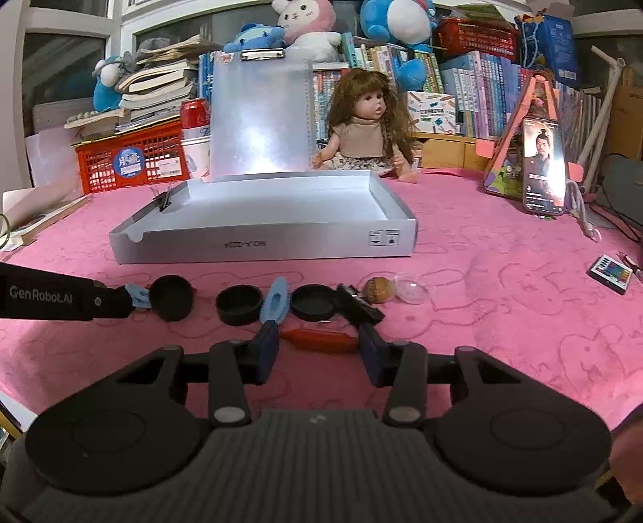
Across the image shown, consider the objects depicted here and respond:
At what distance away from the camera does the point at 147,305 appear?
197 millimetres

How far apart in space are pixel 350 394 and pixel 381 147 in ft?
1.70

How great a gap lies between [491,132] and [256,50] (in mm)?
607

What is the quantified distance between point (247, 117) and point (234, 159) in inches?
3.86

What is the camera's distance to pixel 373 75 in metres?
0.50

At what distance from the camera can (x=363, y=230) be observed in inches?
10.12

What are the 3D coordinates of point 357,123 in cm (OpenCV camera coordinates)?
(7.9, -26.5, 55.3)

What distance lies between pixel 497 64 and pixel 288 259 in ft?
2.46

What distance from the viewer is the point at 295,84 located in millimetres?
583

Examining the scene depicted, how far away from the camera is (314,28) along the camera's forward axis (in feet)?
1.97

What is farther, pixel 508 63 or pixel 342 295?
pixel 508 63

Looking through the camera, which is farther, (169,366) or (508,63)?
(508,63)

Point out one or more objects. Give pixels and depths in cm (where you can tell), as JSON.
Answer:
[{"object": "phone", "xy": [544, 169], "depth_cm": 37.4}, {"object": "black binder clip", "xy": [359, 307], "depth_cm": 18.4}, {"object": "open silver box", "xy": [261, 245], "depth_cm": 26.1}, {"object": "small colourful box", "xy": [611, 274]}, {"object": "black lid", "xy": [311, 302], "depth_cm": 20.7}]

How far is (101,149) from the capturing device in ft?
2.01

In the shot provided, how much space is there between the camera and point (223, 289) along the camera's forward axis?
0.758ft

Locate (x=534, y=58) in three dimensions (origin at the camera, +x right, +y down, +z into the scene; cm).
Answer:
(58.5, -53.4, 51.3)

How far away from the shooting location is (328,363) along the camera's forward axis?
0.16 meters

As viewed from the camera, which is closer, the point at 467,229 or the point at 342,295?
the point at 342,295
